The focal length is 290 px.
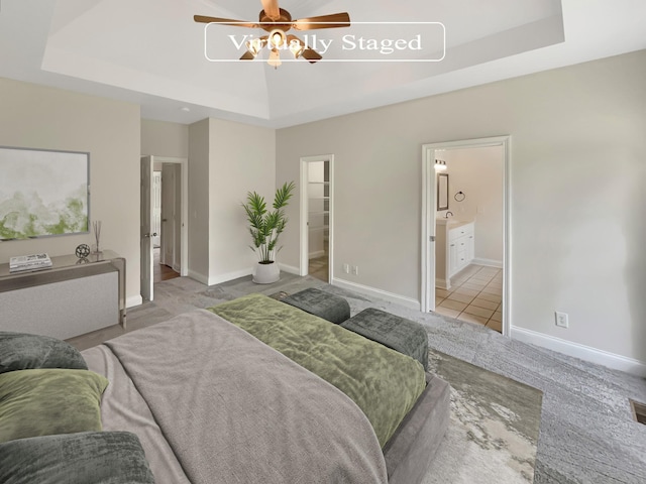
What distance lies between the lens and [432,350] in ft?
9.13

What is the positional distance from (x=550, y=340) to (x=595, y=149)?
177 centimetres

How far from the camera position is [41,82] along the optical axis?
296cm

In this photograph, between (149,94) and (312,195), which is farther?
(312,195)

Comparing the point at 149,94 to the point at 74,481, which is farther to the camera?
the point at 149,94

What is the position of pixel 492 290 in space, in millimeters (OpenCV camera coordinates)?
(2555, 740, 4402)

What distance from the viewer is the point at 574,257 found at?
2650 mm

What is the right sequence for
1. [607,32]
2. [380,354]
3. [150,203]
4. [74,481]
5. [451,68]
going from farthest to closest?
[150,203]
[451,68]
[607,32]
[380,354]
[74,481]

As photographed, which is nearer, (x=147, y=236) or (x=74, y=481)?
(x=74, y=481)

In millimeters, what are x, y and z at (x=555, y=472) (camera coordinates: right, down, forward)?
(1253, 1242, 1568)

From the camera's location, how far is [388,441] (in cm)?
132

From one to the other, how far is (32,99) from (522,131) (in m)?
4.95

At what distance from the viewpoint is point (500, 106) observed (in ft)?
9.71

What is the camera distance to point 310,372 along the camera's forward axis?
4.66 ft

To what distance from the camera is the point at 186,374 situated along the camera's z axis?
1.40 meters

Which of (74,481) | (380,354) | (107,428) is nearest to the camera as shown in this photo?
(74,481)

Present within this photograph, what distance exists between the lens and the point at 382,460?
1.13 m

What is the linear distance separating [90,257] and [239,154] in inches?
103

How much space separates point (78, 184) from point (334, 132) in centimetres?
332

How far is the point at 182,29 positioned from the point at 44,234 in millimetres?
2633

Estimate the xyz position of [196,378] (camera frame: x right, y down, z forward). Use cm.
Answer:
(-60, 64, 137)

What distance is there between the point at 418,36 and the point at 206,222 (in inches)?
148

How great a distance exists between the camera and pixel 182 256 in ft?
16.9
